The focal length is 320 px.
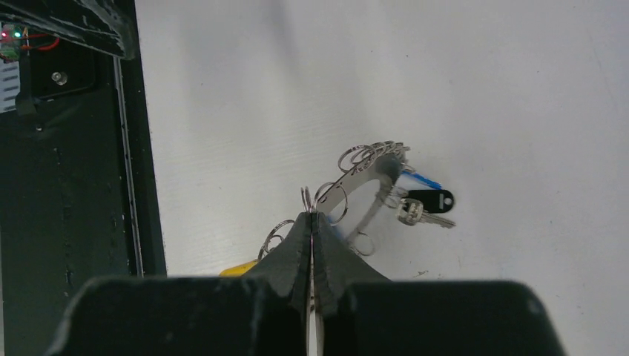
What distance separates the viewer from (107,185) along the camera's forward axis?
12.62 inches

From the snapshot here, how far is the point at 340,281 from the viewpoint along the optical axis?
0.073 m

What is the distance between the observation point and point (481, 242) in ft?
0.941

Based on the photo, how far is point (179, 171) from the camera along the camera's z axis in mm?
317

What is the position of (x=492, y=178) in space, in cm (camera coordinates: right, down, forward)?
(16.4, -0.2, 29.4)

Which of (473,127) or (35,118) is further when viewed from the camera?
(35,118)

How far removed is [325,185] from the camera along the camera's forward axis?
30.3cm

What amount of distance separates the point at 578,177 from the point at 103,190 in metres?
0.454

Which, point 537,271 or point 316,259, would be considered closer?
point 316,259

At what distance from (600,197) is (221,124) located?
0.360 metres

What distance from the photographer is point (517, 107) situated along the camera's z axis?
302 millimetres

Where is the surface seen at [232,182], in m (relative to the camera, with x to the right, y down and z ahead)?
(-0.080, 0.001, 0.311)

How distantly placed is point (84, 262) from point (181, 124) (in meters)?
0.165

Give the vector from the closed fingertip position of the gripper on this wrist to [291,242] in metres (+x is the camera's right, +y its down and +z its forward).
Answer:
(-0.007, 0.002, -0.045)

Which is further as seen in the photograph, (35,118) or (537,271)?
(35,118)

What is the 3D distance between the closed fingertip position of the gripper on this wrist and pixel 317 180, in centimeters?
15.7

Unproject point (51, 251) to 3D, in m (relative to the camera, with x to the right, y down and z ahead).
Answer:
(-0.261, 0.070, 0.314)

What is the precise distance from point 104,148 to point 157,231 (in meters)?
0.104

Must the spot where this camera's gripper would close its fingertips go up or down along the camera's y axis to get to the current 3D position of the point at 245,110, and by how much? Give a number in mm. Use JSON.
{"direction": "up", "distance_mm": 88}

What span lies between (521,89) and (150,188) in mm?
375

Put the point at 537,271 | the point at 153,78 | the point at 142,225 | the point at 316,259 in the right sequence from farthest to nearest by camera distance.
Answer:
the point at 153,78, the point at 142,225, the point at 537,271, the point at 316,259

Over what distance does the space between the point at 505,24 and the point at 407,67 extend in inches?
4.20

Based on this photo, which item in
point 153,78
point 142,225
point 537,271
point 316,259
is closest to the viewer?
point 316,259

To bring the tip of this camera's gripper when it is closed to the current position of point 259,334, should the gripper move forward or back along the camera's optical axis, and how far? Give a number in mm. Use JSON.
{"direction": "back", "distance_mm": 116}

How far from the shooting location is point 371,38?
32.3 centimetres

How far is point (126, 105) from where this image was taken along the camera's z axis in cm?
33.4

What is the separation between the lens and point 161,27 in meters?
0.343
